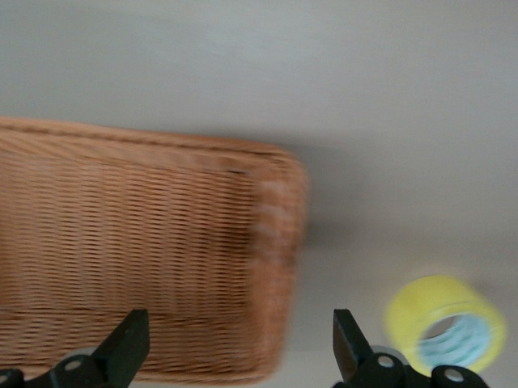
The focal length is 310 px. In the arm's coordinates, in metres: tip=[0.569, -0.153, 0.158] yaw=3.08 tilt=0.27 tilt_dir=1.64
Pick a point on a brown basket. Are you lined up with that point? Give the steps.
Brown basket: at (179, 226)
Spot straight below the gripper: (244, 205)
Offset right in the picture ~ -0.066 m
Offset up in the picture ~ -0.020 m
Picture right, in the arm's axes = (cos(yaw), sin(yaw)) = (cos(3.08), sin(3.08)) = (-0.998, 0.062)
Picture up, in the arm's axes = (-sin(yaw), cos(yaw)) = (-0.062, -0.998)
Move = offset right * picture right + offset up * picture up = -0.066 * (-0.998, 0.062) + (-0.020) * (-0.062, -0.998) = (0.067, 0.016) m
Goal = tip + move = (0.569, -0.153) + (0.067, 0.016) = (0.636, -0.137) m
Length of the move = sqrt(0.067**2 + 0.016**2) = 0.069 m
Lined up (within 0.02 m)? 0.069 >= 0.02, so no
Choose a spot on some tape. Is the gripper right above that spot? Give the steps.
Tape: at (470, 339)
Spot straight below the gripper: (244, 205)
Offset right in the picture ~ 0.240 m
Offset up in the picture ~ -0.150 m
Picture right, in the arm's axes = (cos(yaw), sin(yaw)) = (cos(3.08), sin(3.08)) = (-0.998, 0.062)
Picture up, in the arm's axes = (-sin(yaw), cos(yaw)) = (-0.062, -0.998)
Move = offset right * picture right + offset up * picture up = 0.240 * (-0.998, 0.062) + (-0.150) * (-0.062, -0.998) = (-0.230, 0.165) m
Goal = tip + move = (0.569, -0.153) + (-0.230, 0.165) = (0.339, 0.012) m
Length of the move = sqrt((-0.230)**2 + 0.165**2) = 0.283 m
Lined up (within 0.02 m)? 0.283 >= 0.02, so no
